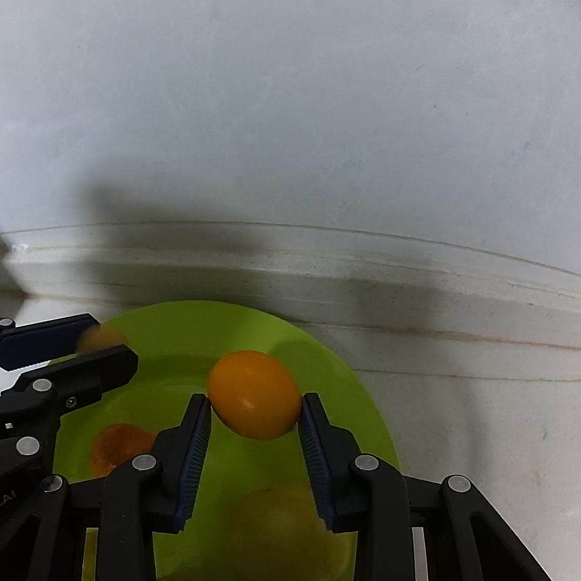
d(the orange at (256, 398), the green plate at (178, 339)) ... 9 centimeters
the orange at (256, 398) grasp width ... 4 centimeters
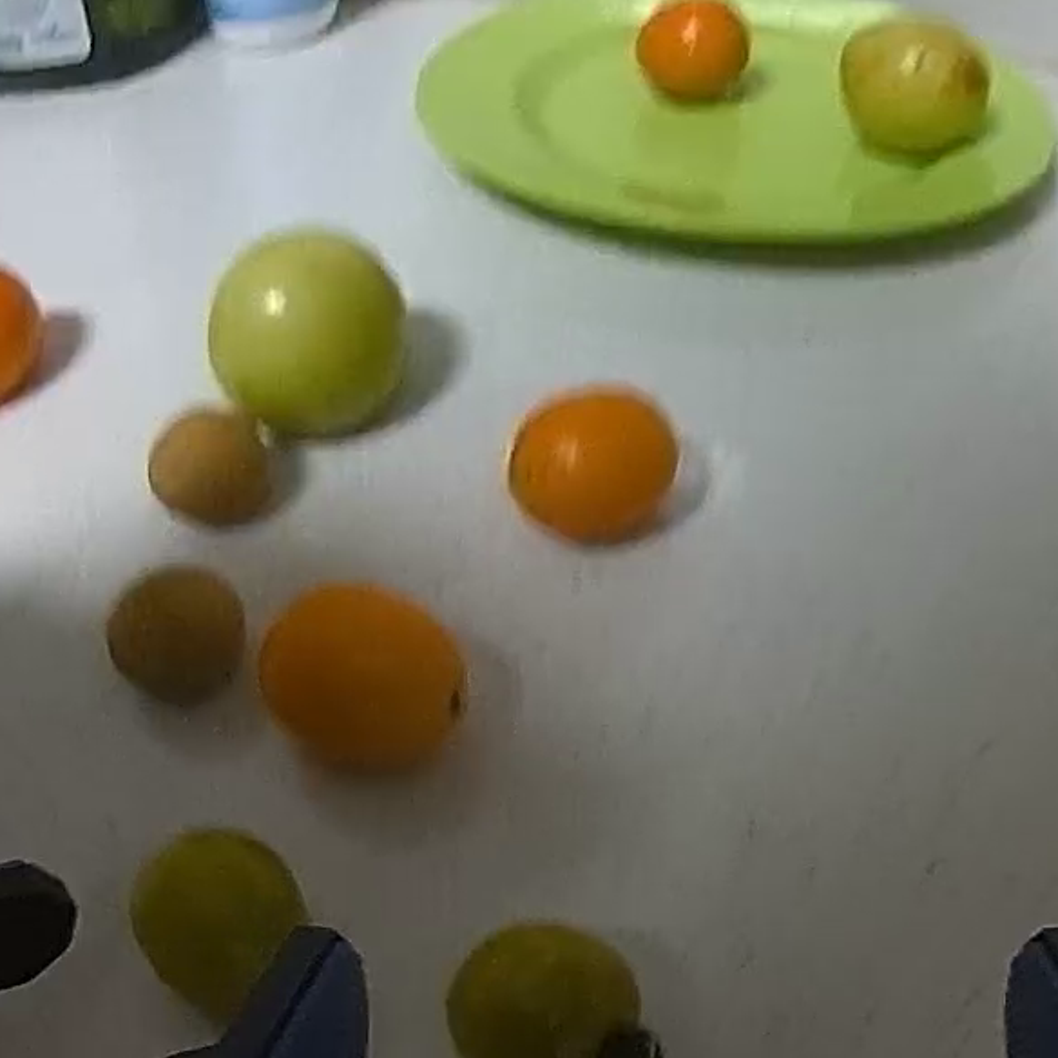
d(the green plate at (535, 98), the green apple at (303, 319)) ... 18 centimeters
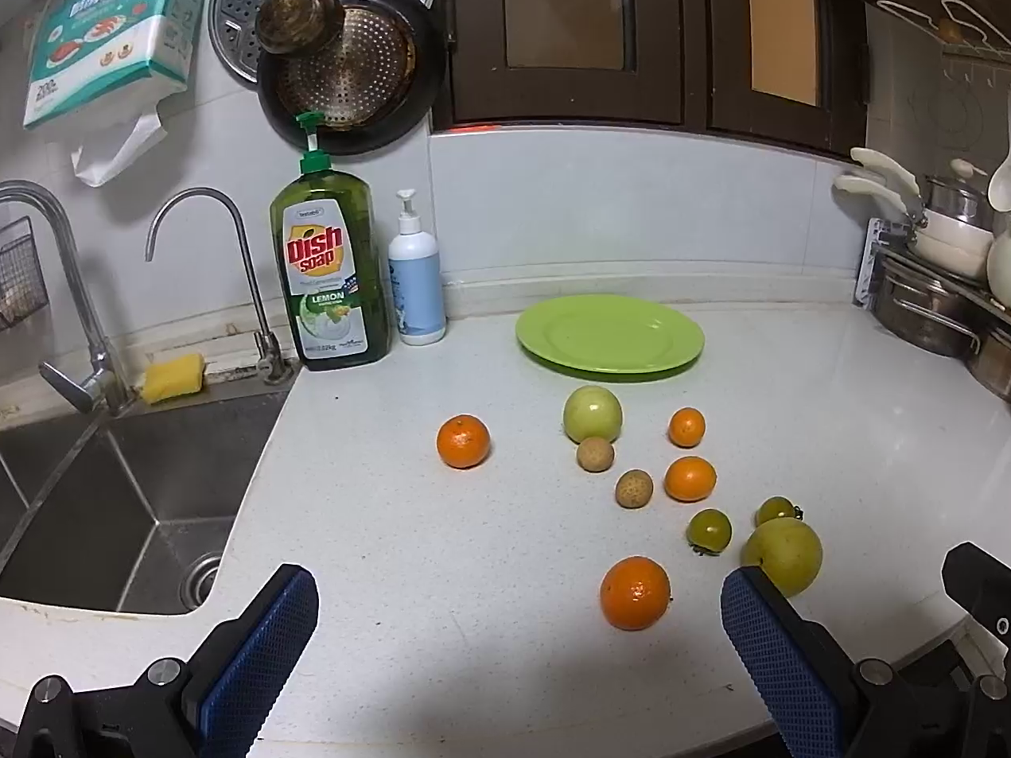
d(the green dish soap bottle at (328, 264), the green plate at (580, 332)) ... 30 centimeters
